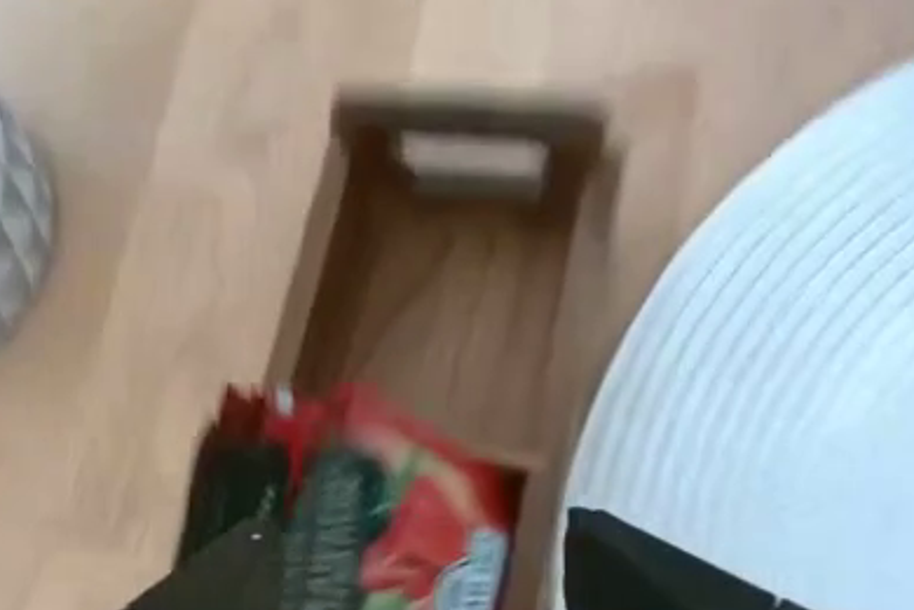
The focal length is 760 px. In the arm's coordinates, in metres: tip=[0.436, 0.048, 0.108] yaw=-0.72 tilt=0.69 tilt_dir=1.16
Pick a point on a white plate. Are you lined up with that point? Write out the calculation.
White plate: pixel (837, 435)
Spot straight below the gripper: (461, 566)
Error right in the image ≈ 0.094 m
Error up in the image ≈ 0.034 m
Image right, in the arm's axes = (cos(yaw), sin(yaw)) = (cos(-0.72), sin(-0.72)) = (0.752, -0.659)
Image up, in the arm's axes = (-sin(yaw), cos(yaw)) = (0.659, 0.752)
Move = error right * image right + error up * image up = 0.094 * (0.752, -0.659) + 0.034 * (0.659, 0.752) = (0.093, -0.036) m
Goal = tip + move = (0.436, 0.048) + (0.093, -0.036) = (0.529, 0.012) m
Length of the move = sqrt(0.093^2 + (-0.036)^2) = 0.100 m
Lined up (within 0.02 m)? 0.100 >= 0.02, so no
